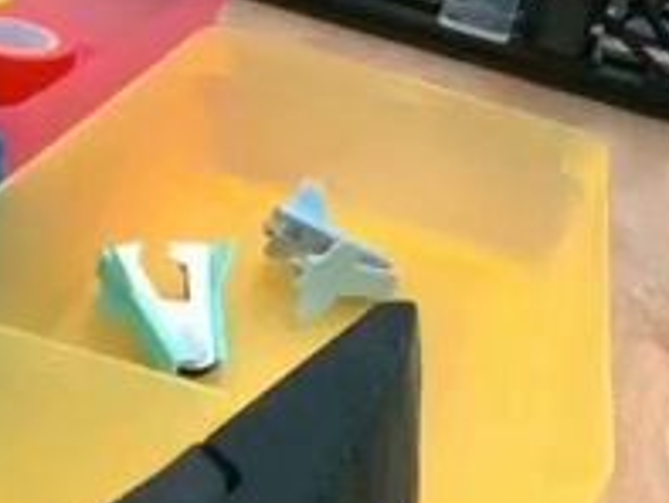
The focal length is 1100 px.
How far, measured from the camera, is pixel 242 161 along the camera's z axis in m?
0.48

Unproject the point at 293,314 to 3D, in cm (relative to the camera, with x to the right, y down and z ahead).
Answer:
(-1.4, 2.3, 42.3)

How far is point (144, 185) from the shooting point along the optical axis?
1.530 ft

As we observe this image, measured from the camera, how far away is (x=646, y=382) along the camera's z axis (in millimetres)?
434

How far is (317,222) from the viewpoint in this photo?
0.43m

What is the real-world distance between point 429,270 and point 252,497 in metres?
0.40

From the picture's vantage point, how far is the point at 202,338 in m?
0.38

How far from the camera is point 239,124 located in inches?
18.73

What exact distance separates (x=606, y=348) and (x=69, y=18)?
0.41 m

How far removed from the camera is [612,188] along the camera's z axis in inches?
23.75

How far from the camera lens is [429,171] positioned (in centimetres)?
46.9

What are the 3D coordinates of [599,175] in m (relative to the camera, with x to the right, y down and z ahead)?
(0.103, -0.029, 0.418)

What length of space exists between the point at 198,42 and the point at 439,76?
264mm

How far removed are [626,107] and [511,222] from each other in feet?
0.98

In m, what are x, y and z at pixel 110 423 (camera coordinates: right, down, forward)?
(-0.051, 0.040, 0.274)

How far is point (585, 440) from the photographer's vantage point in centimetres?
28.6

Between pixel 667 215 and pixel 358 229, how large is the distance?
19.9 centimetres
